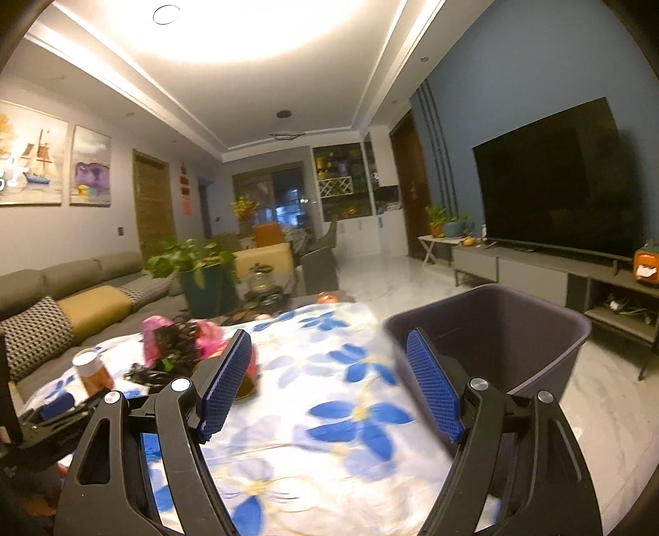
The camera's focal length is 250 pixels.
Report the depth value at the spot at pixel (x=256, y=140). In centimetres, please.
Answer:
443.5 centimetres
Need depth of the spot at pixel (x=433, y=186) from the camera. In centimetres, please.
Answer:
307.3 centimetres
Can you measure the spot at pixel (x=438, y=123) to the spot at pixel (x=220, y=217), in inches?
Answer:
176.2 inches
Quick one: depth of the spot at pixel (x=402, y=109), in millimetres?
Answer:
3339 millimetres
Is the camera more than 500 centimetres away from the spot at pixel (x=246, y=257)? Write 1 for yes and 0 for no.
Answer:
0
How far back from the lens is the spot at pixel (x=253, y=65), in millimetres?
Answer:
2031 millimetres
